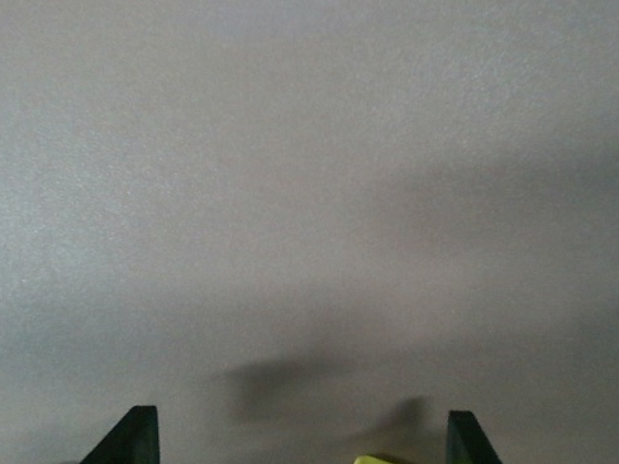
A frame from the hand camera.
(1) How far away from the viewer does pixel (613, 353) sit? No need to be exact.
Solution: 16 centimeters.
(2) What's the z-distance of pixel (570, 34) from the camera? No need to be exact.
Solution: 16 centimeters.
(3) Tell me the distance from the camera to pixel (15, 353). No need to be exact.
Solution: 18 centimeters.
(4) How far away from the viewer does pixel (405, 359) sit? No need to be exact.
Solution: 17 centimeters.
(5) distance from camera to pixel (234, 424)? No need to be exact.
Solution: 17 centimeters.
(6) What's the depth to pixel (74, 8)? No need to be exact.
Solution: 17 centimeters.
(7) How far does pixel (341, 369) lie from the point of view of this shot? No need to be exact.
Solution: 17 centimeters.
